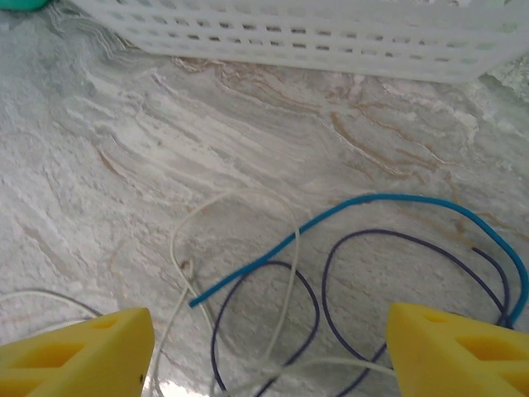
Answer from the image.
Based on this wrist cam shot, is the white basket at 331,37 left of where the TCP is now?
no
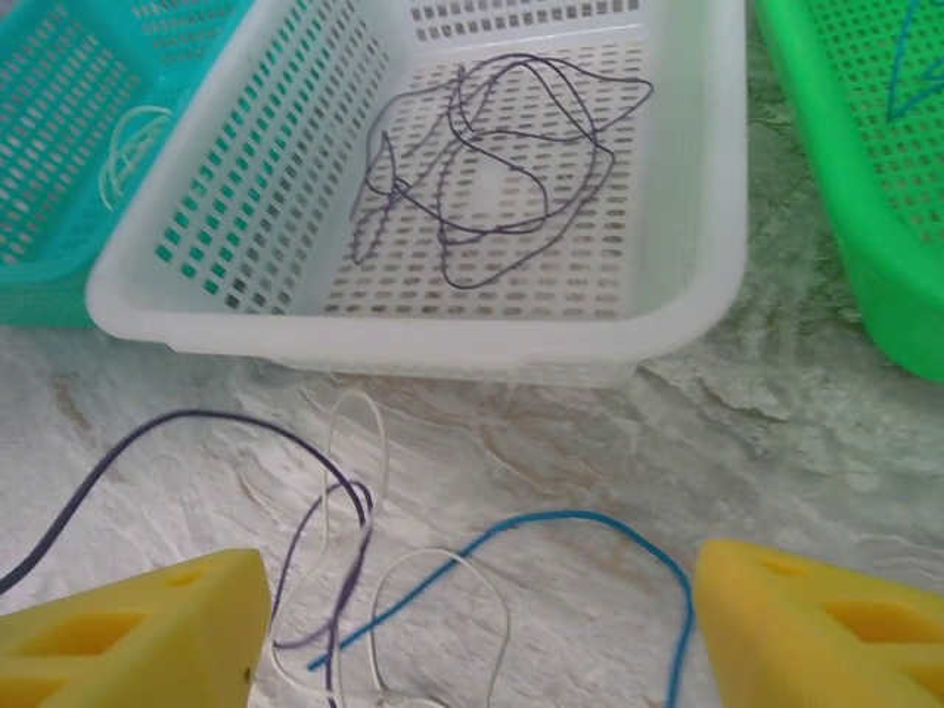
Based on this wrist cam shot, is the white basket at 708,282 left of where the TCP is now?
no
